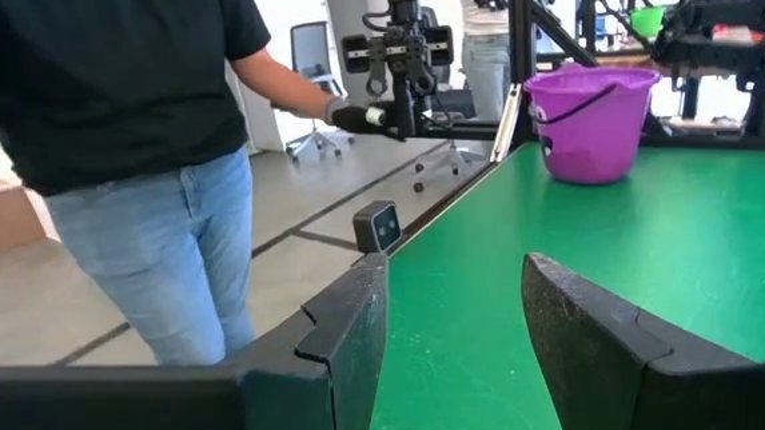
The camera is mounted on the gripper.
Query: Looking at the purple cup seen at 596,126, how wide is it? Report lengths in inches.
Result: 5.2 in.
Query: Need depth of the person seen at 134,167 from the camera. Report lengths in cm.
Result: 61.4 cm.
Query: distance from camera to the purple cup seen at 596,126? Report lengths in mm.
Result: 520 mm.
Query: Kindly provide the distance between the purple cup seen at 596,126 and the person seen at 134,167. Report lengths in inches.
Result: 24.8 in.
